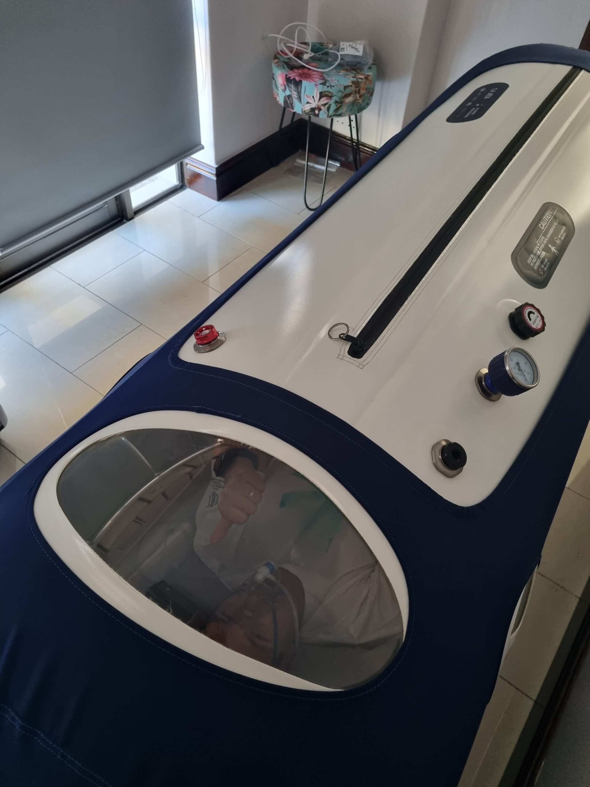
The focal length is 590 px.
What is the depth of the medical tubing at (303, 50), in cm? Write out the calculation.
Opposite edges: (275, 53), (340, 53)
Actual span ≈ 24.6 cm
Apparent span = 340 − 275 = 65 px
Depth = focal length × actual span / apparent span = 590 × 24.6 / 65 = 223.3 cm
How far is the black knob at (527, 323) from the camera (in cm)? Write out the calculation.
Opposite edges: (517, 306), (535, 335)
Actual span ≈ 5.6 cm
Apparent span = √((535 − 517)² + (335 − 306)²) = 34 px
Depth = focal length × actual span / apparent span = 590 × 5.6 / 34 = 97.2 cm
